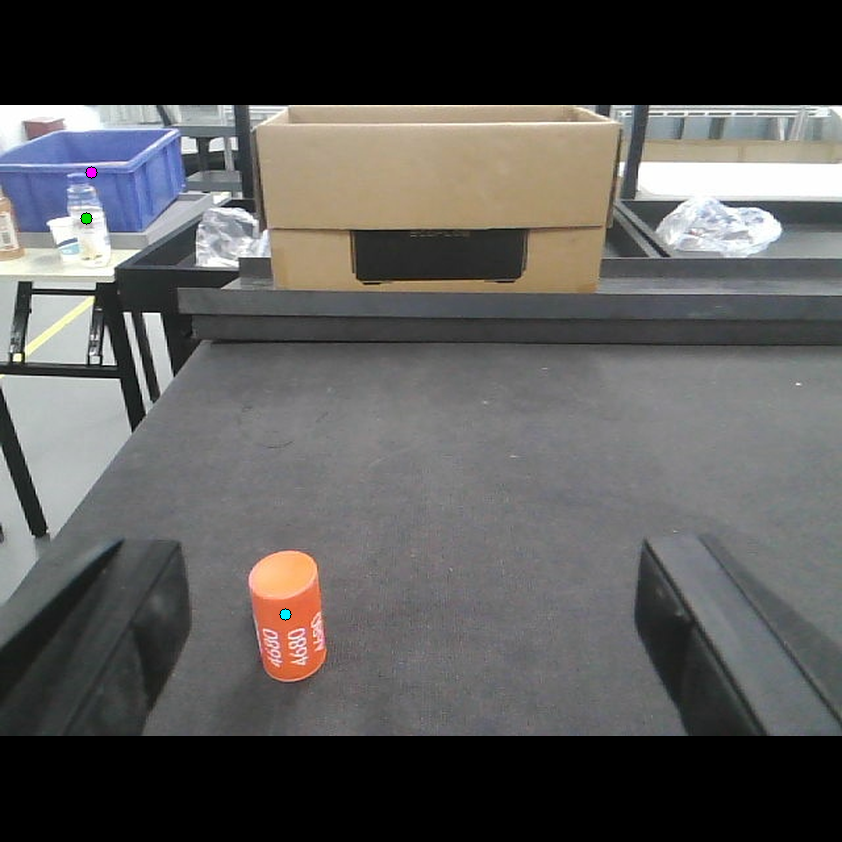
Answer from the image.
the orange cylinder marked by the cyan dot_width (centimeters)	4
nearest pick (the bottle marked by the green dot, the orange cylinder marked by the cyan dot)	orange cylinder
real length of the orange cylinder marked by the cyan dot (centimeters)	9
